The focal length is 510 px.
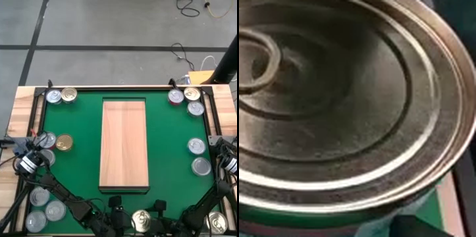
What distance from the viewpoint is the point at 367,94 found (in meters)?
0.11

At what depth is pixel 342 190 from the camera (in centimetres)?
9.4

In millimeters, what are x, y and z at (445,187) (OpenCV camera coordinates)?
(27, 22, 170)

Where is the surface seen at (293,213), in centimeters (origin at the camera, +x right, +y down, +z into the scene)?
(-1.1, 1.7, 8.9)

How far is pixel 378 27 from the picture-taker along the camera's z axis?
0.12 metres

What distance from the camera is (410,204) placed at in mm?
102

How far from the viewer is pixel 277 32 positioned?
11.6 cm

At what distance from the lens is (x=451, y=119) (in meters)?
0.11

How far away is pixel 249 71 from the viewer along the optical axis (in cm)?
10.7

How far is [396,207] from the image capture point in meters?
0.10

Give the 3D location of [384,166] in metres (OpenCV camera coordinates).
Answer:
(0.005, 0.009, 0.099)

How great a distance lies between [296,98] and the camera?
0.346 ft

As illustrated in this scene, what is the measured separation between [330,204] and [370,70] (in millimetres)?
35
